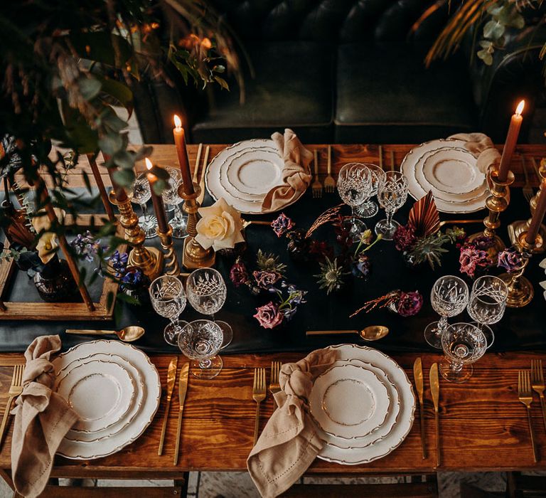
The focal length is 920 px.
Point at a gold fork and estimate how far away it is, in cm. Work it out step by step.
Position in the image: (527, 403)
Endpoints: (522, 370), (535, 462)
Size in the image = sqrt((535 - 522)**2 + (462 - 370)**2) = 93 px
Real size ~ 21.2 cm
Distance from the camera = focal length * real size / size in the image = 920 * 21.2 / 93 = 209.7 cm
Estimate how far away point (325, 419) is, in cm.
202.8
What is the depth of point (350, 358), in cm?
212.0
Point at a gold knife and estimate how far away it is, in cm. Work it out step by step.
Position in the image: (436, 402)
Endpoints: (434, 363), (439, 466)
Size in the image = sqrt((439 - 434)**2 + (466 - 363)**2) = 103 px
Real size ~ 23.5 cm
Distance from the camera = focal length * real size / size in the image = 920 * 23.5 / 103 = 209.9 cm
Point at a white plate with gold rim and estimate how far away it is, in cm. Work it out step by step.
Position in the image: (142, 412)
Endpoints: (104, 456), (124, 343)
Size in the image = sqrt((124 - 104)**2 + (456 - 343)**2) = 115 px
Real size ~ 25.8 cm
Distance from the camera = focal length * real size / size in the image = 920 * 25.8 / 115 = 206.4 cm
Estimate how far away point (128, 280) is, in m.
2.173
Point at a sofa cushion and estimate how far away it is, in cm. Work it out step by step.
Position in the image: (399, 96)
Endpoints: (338, 89), (474, 107)
Size in the image = sqrt((474 - 338)**2 + (107 - 89)**2) = 137 px
Real size ~ 48.8 cm
Distance from the camera = focal length * real size / size in the image = 920 * 48.8 / 137 = 327.7 cm
